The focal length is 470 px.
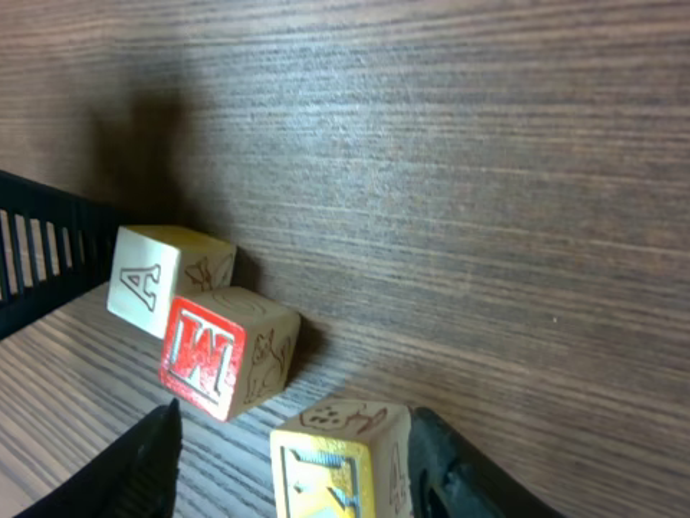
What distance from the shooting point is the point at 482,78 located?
125mm

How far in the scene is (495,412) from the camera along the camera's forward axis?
129 mm

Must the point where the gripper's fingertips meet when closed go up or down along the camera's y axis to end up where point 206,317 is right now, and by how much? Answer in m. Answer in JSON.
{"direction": "up", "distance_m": 0.018}

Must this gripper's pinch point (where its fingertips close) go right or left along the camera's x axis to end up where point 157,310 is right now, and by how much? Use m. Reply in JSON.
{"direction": "left", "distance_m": 0.048}

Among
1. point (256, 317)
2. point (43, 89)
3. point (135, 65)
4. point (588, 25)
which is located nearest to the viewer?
point (588, 25)

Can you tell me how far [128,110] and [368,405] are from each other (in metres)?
0.148

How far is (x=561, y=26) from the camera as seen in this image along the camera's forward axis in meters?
0.117

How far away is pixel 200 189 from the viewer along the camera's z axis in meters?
0.168

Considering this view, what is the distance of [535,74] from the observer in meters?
0.120

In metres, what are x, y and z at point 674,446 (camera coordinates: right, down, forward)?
(0.074, 0.042, 0.113)

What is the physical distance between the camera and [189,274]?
0.141 meters

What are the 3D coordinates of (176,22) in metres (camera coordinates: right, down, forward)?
(-0.064, -0.090, 0.170)

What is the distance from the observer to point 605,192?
4.54 inches

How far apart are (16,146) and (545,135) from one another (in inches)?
9.47

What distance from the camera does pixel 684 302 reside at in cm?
11.0

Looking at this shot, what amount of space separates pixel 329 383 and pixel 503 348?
0.177 ft

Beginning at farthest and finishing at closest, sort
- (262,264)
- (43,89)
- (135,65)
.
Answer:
(43,89) > (135,65) > (262,264)

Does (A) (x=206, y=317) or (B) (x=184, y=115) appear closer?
(A) (x=206, y=317)

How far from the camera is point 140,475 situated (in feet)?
0.223

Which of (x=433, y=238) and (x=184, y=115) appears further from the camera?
(x=184, y=115)

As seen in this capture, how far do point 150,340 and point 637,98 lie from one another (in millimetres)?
177

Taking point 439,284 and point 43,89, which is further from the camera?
point 43,89

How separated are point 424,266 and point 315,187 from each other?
0.139 ft

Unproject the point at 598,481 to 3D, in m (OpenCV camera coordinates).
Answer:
(0.061, 0.054, 0.119)

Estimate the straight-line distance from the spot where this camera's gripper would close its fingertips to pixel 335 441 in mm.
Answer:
24

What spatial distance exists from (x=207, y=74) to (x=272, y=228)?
6.3cm

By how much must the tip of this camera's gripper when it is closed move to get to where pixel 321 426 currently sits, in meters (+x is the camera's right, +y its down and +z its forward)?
(0.004, 0.009, 0.028)
